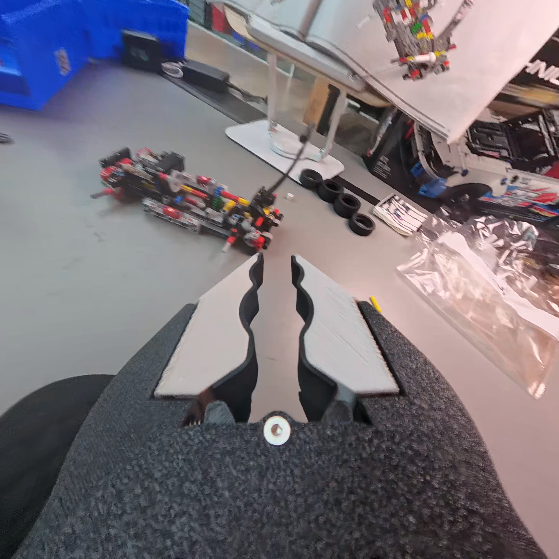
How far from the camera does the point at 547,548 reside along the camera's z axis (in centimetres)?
19.1

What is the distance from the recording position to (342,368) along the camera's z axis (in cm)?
6.9

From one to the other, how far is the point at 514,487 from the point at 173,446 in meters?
0.33

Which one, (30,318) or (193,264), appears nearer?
(30,318)

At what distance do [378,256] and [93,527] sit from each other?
0.38 meters

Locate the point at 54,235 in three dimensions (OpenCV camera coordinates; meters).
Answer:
(-0.233, -0.046, 0.242)

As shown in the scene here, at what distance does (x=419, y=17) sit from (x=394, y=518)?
452mm

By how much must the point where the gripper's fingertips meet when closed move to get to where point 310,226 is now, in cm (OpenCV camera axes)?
(4.8, -6.8, 21.1)

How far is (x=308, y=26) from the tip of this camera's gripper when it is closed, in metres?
0.38

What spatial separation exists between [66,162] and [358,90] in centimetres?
41.0

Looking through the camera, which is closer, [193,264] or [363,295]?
[193,264]

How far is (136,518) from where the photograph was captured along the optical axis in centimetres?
4.0

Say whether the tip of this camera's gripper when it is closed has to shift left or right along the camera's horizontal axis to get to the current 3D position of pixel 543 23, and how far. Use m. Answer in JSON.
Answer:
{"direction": "right", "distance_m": 0.293}

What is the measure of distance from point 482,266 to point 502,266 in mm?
40

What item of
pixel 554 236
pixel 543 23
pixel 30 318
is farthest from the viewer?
pixel 554 236

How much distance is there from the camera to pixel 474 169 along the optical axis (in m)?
0.41

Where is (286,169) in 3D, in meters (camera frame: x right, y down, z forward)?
(0.013, -0.208, 0.442)

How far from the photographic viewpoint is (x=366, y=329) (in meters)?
0.08

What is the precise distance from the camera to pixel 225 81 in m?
0.59

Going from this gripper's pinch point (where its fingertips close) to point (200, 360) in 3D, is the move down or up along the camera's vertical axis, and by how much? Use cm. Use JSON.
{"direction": "down", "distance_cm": 3.9}

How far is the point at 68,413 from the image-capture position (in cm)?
15.0

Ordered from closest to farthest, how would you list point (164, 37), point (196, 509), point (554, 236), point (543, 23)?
point (196, 509) < point (543, 23) < point (554, 236) < point (164, 37)

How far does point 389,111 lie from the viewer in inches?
18.82

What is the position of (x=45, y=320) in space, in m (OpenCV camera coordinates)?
(-0.194, 0.034, 0.195)

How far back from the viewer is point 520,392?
0.28 m

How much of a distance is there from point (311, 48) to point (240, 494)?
0.46 metres
